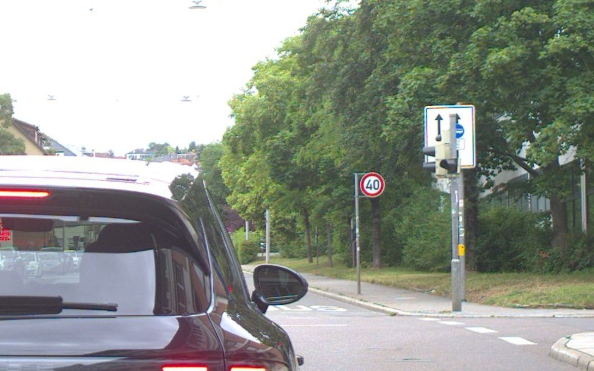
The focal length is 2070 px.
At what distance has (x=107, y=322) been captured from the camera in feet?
17.9

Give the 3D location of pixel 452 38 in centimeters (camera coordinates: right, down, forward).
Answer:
(326, -309, 4407)

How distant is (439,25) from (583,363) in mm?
24241

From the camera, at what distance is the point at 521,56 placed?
134 ft

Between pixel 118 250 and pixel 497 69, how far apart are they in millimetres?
37862

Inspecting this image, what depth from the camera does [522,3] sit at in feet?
139

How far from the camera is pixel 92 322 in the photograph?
5441 mm

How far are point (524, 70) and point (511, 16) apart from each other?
1.59m

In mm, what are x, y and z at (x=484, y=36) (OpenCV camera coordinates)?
(3966, -3137, 44358)

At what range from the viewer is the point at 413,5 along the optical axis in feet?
147

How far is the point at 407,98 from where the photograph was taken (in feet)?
172

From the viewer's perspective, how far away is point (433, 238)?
71.9 metres

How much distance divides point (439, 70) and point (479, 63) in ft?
3.48

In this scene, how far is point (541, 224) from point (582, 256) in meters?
10.5

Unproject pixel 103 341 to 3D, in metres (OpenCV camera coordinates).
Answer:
(-0.50, 0.40, 5.35)

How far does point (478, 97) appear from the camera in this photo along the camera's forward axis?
45.3m

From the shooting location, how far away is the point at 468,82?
144 feet
